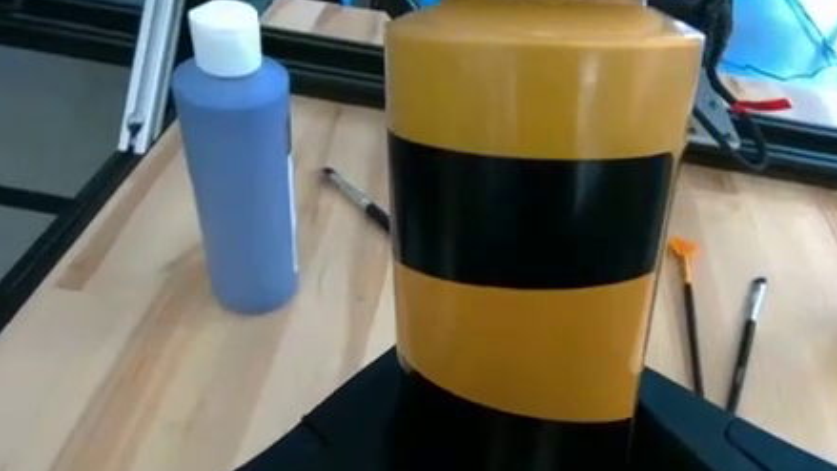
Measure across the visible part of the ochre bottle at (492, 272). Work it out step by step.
Physical size ≈ 3.0 cm
Edge pixels: (395, 272), (654, 272)
Size in pixels = 654 - 395 = 259 px
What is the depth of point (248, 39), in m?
0.255
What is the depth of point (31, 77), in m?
1.932
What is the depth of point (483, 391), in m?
0.072
